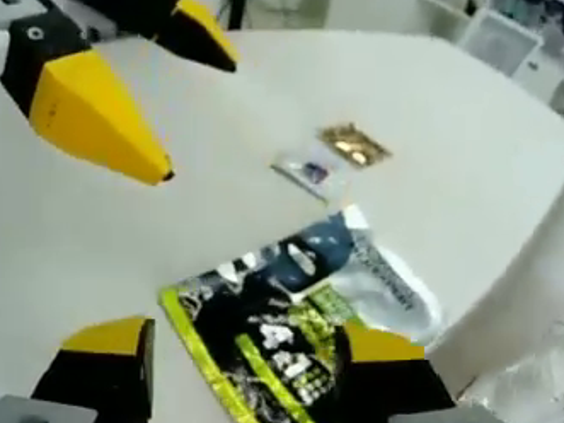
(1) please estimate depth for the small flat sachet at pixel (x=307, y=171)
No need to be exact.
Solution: About 32 cm.
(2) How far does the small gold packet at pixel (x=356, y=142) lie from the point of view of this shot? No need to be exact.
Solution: The small gold packet at pixel (x=356, y=142) sits about 37 cm away.
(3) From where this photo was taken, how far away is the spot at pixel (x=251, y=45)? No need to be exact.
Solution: Depth: 51 cm.
